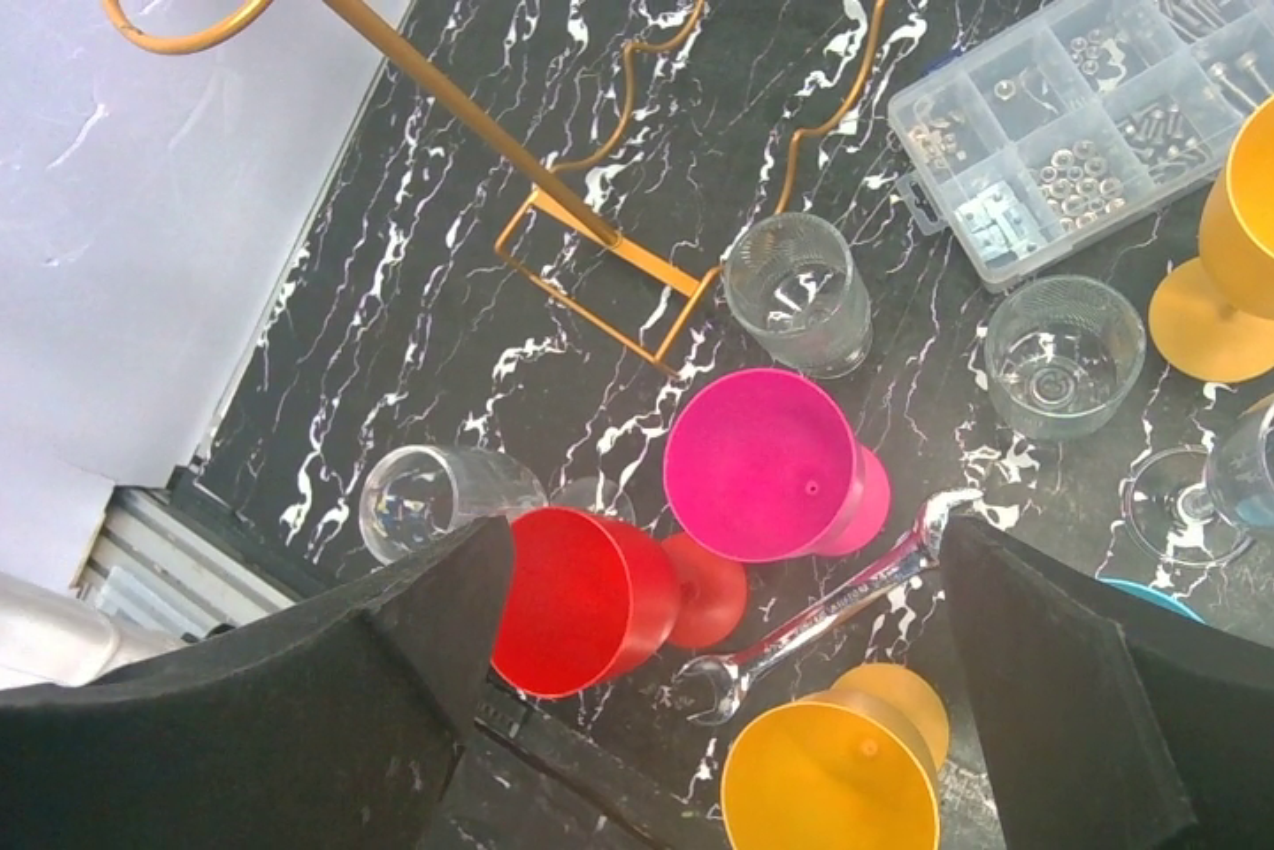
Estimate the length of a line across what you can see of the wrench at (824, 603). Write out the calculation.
True size ≈ 20.5 cm
Edges: (711, 688), (978, 490)
Size in the image = √((978 - 711)² + (688 - 490)²) = 332 px
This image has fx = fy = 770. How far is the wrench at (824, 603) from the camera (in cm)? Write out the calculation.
Distance = focal length × true size / size in the image = 770 × 20.5 / 332 = 47.5 cm
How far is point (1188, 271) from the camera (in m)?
0.43
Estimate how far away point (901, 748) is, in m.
0.29
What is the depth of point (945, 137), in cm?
45.5
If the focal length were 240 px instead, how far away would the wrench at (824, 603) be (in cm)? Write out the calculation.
Distance = focal length × true size / size in the image = 240 × 20.5 / 332 = 14.8 cm
